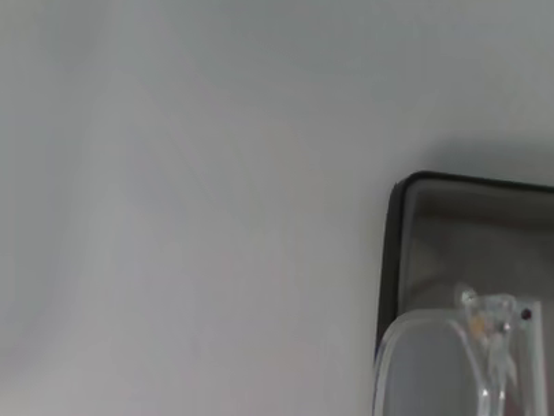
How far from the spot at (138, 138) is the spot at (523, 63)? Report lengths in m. 0.135 m
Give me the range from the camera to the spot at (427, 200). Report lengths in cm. 26.4 cm
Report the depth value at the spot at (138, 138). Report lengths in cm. 26.8 cm
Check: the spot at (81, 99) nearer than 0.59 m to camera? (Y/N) Y
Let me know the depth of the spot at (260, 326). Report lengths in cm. 26.8 cm
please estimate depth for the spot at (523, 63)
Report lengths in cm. 29.2 cm
